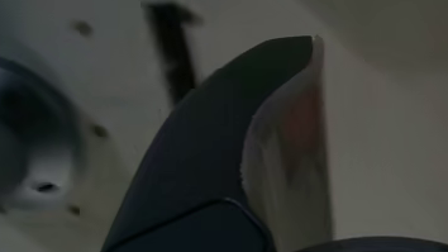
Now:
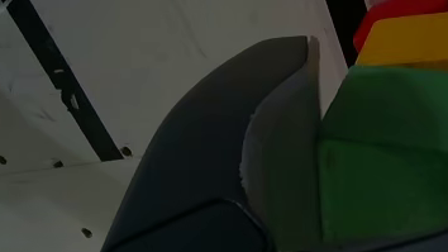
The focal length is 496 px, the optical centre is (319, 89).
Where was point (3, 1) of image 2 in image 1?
[163, 64]
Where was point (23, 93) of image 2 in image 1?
[140, 149]
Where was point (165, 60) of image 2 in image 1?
[328, 146]
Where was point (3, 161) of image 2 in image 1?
[75, 211]
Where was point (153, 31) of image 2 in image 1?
[328, 119]
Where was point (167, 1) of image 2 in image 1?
[356, 97]
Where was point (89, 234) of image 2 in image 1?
out of view
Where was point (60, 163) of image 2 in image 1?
hidden
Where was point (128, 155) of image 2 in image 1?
hidden
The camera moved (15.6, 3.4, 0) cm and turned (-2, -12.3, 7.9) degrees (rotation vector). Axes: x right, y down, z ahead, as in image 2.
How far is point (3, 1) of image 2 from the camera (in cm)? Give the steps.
Same point in image 1: (163, 64)
Lens distortion: small
With the camera's turn undone = (163, 64) rotated by (2, 12.3, -7.9) degrees = (271, 62)
Parallax in x = 271 - 3 = 268 px
Pixels from centre = 271 - 319 = -48 px
Depth = (focal length · move right - pixels from centre · move ahead) / parallax = (496 · 15.6 - (-48) · 0) / 268 = (7737.6 - 0) / 268 = 7737.6 / 268 = 28.9 cm
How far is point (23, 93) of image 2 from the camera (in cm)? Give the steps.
Same point in image 1: (140, 149)
Lens distortion: small
With the camera's turn undone = (140, 149) rotated by (2, 12.3, -7.9) degrees = (262, 145)
Parallax in x = 262 - 23 = 239 px
Pixels from centre = 262 - 319 = -57 px
Depth = (focal length · move right - pixels from centre · move ahead) / parallax = (496 · 15.6 - (-57) · 0) / 239 = (7737.6 - 0) / 239 = 7737.6 / 239 = 32.4 cm
